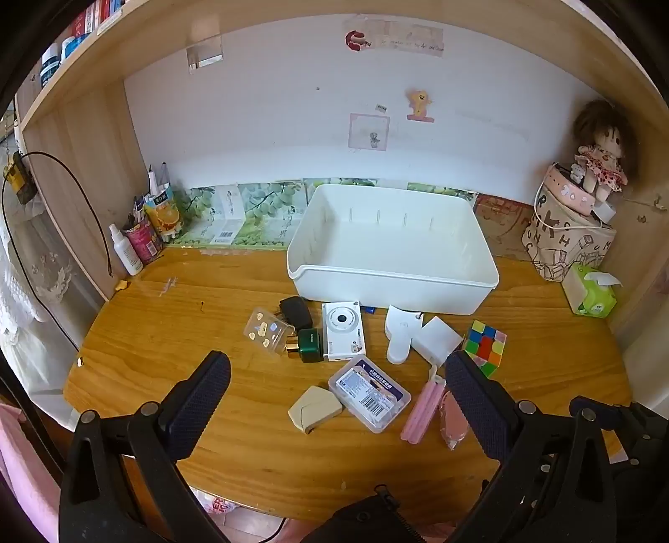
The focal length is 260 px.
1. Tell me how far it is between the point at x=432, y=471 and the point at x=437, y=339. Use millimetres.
176 millimetres.
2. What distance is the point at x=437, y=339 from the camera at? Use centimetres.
32 centimetres.
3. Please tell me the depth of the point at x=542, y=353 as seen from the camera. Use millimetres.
313 millimetres.
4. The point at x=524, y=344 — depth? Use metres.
0.33 metres.
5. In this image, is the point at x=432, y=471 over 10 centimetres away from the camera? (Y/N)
Y.
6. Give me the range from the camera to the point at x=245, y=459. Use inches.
10 inches.
